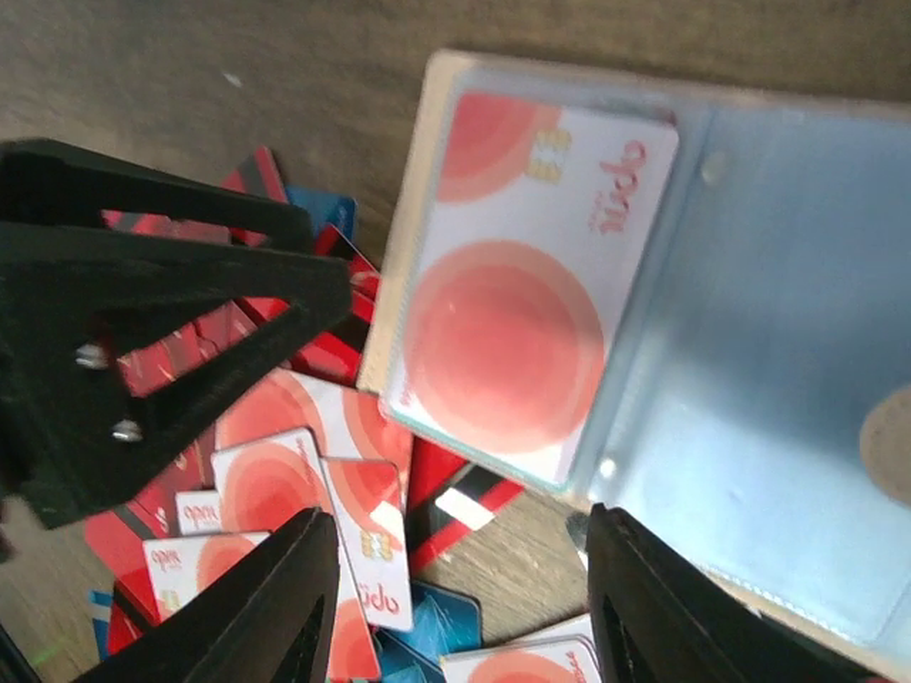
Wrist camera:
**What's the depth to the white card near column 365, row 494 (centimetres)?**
It's roughly 17.6 cm from the lens.

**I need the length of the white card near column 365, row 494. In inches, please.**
Probably 2.2 in.

